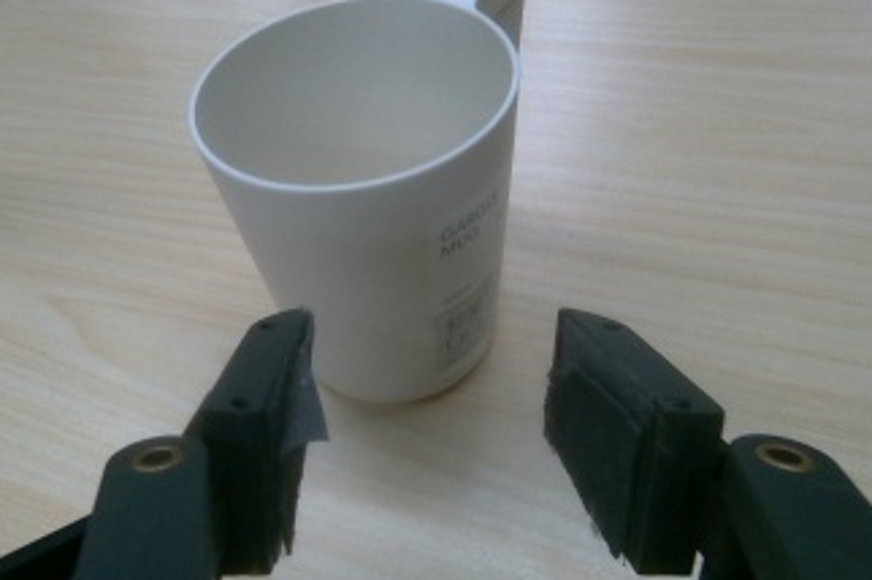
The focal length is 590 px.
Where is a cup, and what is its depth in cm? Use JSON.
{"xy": [372, 220], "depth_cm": 12.2}
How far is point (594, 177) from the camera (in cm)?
24.5
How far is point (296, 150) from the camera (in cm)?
17.6
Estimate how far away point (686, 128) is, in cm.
25.6
